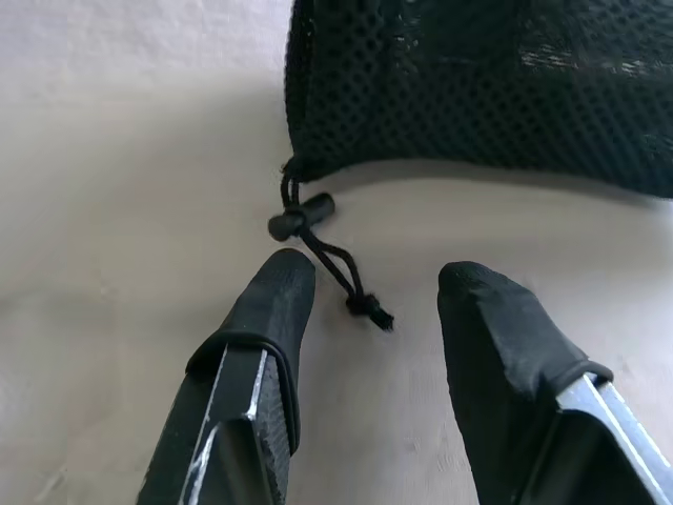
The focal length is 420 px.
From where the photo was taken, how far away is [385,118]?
0.122 meters

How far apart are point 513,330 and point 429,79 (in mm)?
84

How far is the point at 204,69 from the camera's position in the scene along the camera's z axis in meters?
0.156

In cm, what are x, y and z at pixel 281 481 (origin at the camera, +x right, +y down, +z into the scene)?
(-0.7, 3.6, 6.4)

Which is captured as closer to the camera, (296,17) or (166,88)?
(296,17)

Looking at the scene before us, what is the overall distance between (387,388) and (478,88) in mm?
90

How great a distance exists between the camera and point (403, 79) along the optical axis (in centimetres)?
11.7

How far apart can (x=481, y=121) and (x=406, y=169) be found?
0.027 meters

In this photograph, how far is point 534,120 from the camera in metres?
0.131

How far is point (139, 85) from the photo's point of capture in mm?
151

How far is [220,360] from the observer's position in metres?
0.063

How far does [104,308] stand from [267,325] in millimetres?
60

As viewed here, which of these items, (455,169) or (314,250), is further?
(455,169)

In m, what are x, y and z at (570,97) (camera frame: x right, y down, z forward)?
(0.074, -0.047, 0.127)

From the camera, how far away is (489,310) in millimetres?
68

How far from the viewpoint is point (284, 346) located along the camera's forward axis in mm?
64
